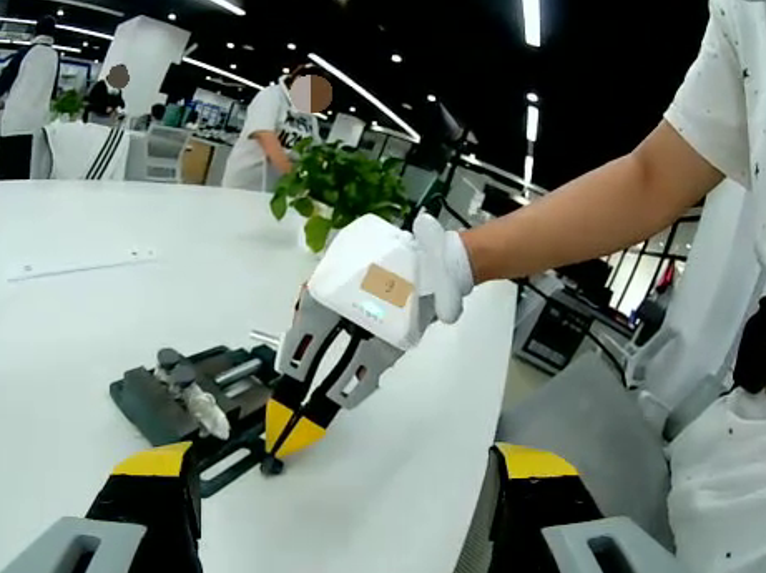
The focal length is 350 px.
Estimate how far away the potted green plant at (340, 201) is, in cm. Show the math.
Physical size ~ 31.2 cm
Endpoints: (278, 185), (402, 217)
Size in the image = sqrt((402 - 278)**2 + (217 - 185)**2) = 128 px
Distance = focal length * physical size / size in the image = 350 * 31.2 / 128 = 85.3 cm
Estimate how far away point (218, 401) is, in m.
0.252
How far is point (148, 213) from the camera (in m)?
0.742
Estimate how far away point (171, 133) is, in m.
2.726
